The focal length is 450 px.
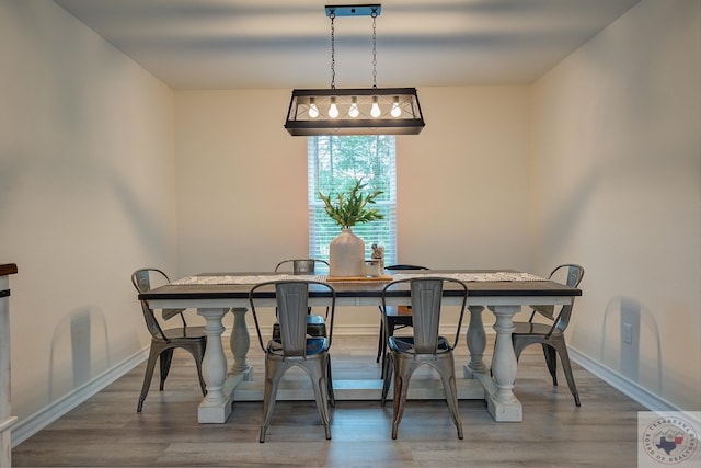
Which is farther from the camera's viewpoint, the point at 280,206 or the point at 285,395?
the point at 280,206

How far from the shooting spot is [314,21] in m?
3.16

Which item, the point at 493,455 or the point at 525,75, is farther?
the point at 525,75

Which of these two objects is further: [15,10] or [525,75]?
[525,75]

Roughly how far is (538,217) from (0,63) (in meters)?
4.42

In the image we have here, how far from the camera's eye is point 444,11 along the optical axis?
9.95 ft

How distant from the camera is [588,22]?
324 cm

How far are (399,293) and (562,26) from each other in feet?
7.67

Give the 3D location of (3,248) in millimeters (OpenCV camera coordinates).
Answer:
(-1861, 76, 2438)

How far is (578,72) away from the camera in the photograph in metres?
3.78

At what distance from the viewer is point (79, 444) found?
249 cm

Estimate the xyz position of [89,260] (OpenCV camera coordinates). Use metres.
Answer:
(-1.86, 0.19, 3.24)

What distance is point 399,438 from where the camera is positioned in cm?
250

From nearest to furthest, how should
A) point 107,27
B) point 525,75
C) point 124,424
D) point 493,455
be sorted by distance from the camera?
1. point 493,455
2. point 124,424
3. point 107,27
4. point 525,75

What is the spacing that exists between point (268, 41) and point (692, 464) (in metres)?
3.71

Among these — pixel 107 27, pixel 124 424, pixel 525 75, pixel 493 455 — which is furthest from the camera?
pixel 525 75

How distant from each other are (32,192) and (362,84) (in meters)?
3.12

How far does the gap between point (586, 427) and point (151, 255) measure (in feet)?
12.2

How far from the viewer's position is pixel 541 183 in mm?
4520

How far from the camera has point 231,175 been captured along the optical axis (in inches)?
188

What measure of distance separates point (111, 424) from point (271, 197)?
2.61m

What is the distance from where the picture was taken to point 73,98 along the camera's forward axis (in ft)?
10.1

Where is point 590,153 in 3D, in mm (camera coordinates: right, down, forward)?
(1912, -636, 3611)
